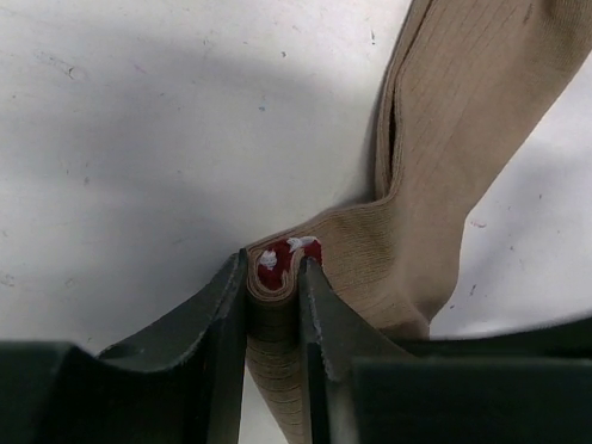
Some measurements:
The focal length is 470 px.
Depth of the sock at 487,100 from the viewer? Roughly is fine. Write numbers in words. eight inches
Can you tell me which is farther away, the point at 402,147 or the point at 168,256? the point at 402,147
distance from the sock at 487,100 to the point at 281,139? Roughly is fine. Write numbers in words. four inches
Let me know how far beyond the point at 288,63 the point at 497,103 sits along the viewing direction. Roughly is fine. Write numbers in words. two inches
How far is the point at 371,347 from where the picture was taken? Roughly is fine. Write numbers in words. three inches
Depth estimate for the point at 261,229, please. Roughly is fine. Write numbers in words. six inches
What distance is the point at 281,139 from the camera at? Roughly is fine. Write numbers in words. six inches
